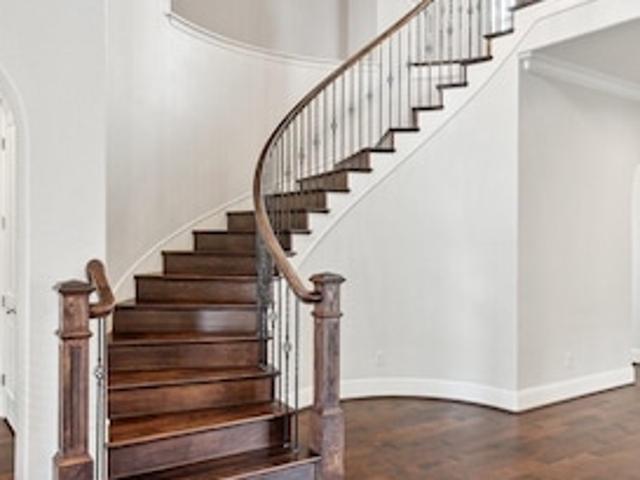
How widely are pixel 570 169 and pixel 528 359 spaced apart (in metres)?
1.68

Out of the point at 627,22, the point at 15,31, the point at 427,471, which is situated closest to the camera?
the point at 15,31

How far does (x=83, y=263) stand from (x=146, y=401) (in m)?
0.97

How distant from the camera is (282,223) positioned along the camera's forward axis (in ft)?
17.2

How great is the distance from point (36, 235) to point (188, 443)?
52.4 inches

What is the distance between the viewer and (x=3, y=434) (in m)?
4.21

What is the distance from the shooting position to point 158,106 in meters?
5.16

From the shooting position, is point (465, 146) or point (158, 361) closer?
point (158, 361)

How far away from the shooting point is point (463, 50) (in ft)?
21.5

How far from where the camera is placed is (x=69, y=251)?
2.86 m

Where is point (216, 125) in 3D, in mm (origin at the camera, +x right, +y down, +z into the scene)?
(-966, -1058, 5703)

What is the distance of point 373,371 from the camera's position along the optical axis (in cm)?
526

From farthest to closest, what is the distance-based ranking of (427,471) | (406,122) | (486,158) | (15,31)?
(406,122), (486,158), (427,471), (15,31)

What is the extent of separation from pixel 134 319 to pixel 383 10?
445 cm

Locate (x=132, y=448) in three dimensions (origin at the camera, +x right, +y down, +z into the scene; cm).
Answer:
(-95, 105, 305)

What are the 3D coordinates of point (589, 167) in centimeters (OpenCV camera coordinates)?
(237, -64, 554)

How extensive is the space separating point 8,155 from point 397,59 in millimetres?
3714

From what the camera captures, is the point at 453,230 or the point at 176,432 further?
the point at 453,230

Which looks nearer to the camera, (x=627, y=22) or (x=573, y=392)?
(x=627, y=22)

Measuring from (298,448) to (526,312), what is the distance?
7.75ft

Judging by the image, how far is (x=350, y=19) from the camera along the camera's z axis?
6986 millimetres

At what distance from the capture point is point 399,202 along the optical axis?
17.5 ft

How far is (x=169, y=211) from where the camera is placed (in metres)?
5.28
